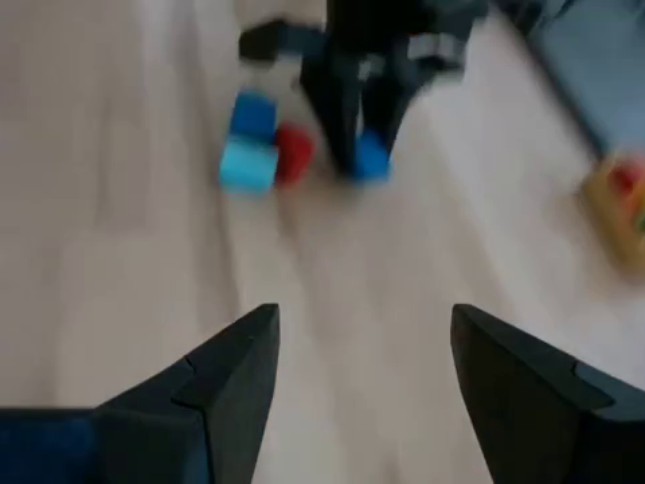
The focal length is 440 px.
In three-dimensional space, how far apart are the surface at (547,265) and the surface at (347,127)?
It comes to 24.7 centimeters.
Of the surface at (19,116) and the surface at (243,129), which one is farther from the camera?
The surface at (243,129) is farther.
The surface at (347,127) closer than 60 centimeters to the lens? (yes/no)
Yes.
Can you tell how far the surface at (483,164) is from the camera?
Depth: 46.0 centimeters.
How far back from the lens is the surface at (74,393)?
Maybe 20.2 centimeters.
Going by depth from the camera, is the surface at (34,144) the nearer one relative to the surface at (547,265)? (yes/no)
Yes.
